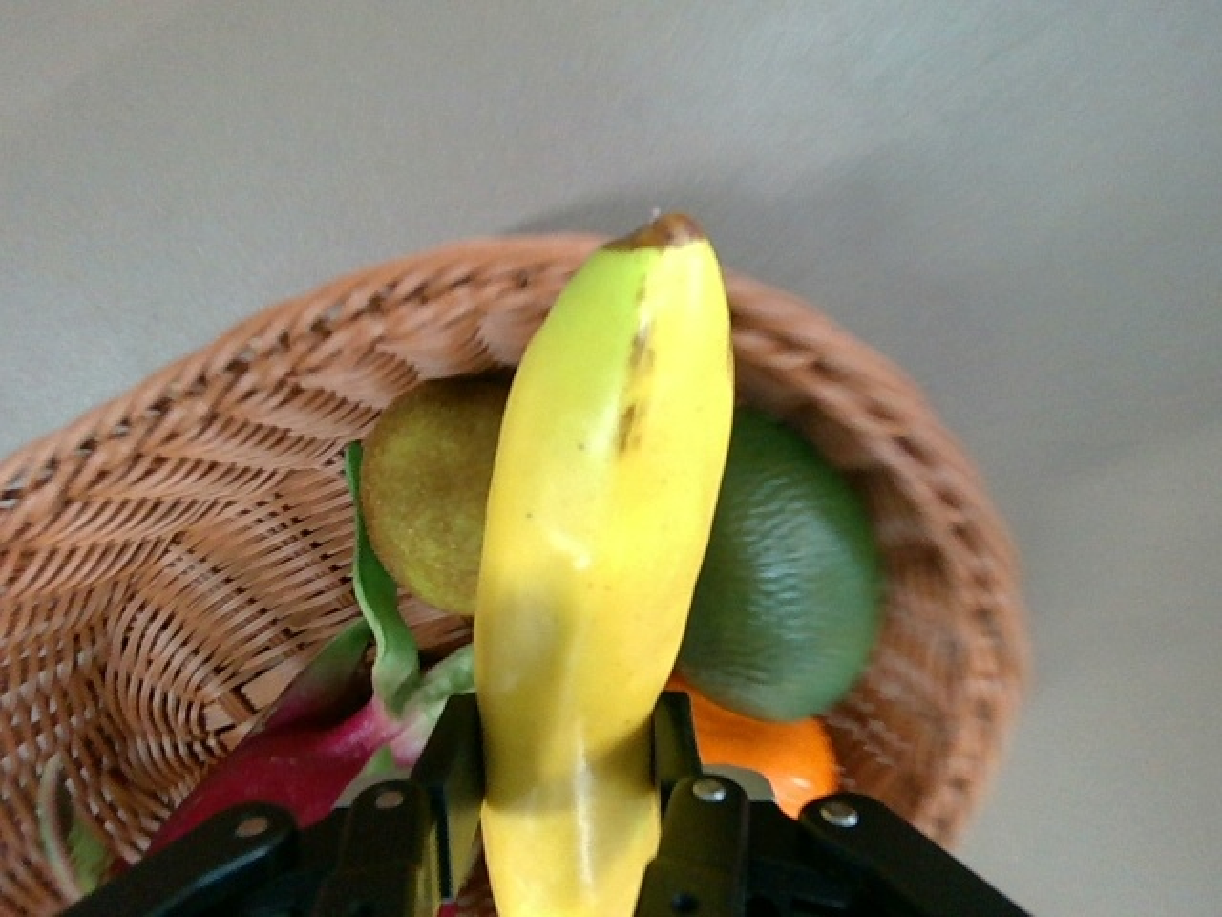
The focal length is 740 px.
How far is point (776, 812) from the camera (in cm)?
11.8
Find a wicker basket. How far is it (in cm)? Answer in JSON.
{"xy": [176, 530], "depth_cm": 24.0}
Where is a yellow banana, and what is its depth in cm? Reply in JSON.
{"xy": [613, 444], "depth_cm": 12.1}
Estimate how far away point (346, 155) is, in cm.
21.7
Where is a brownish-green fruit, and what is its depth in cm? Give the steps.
Position in the image: (430, 447)
Opposite edges: (409, 590), (442, 381)
Span in the image = sqrt((442 - 409)**2 + (590 - 381)**2) = 212 px
True span ~ 5.9 cm
Distance = focal length * true span / span in the image = 740 * 5.9 / 212 = 20.6 cm
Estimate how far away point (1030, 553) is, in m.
0.249
